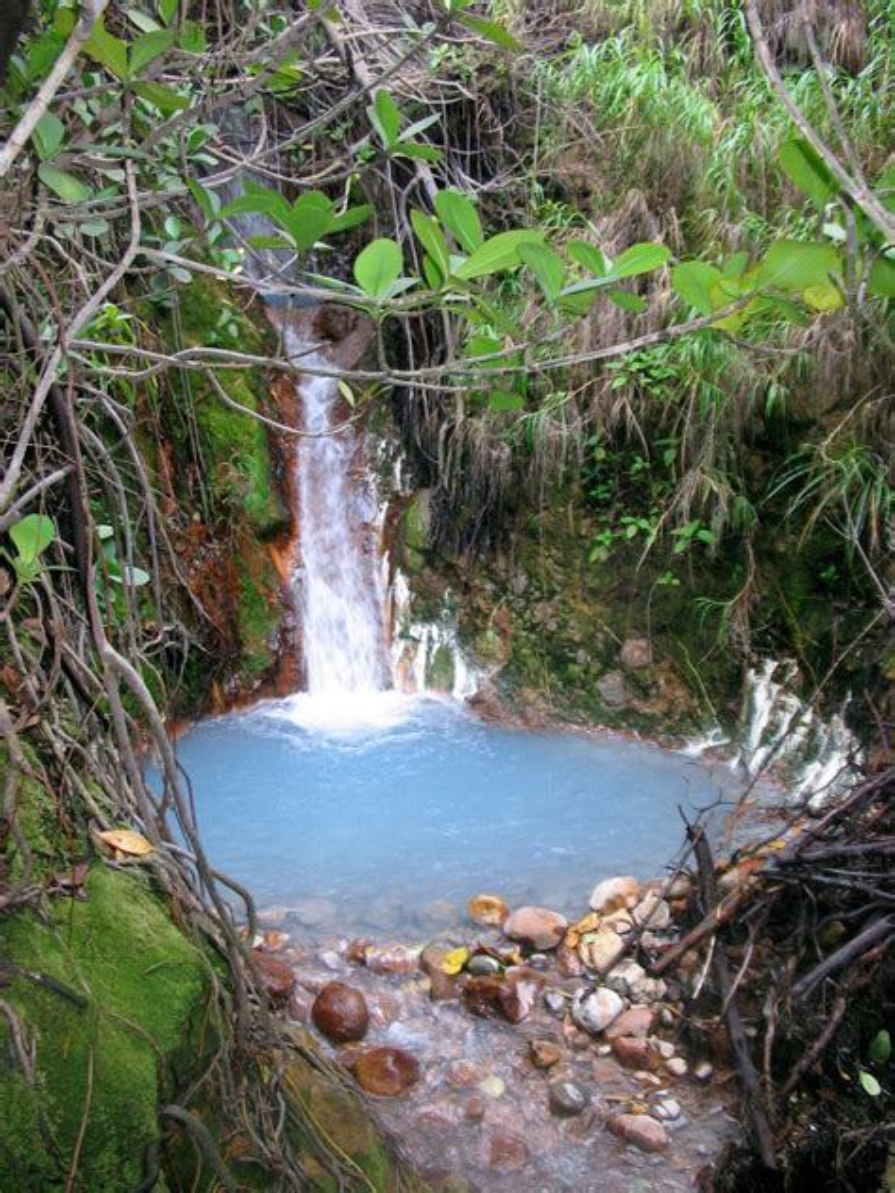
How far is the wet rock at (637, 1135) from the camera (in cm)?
205.3
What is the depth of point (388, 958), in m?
2.679
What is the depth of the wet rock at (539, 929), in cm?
274.4
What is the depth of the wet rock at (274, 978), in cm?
251.4
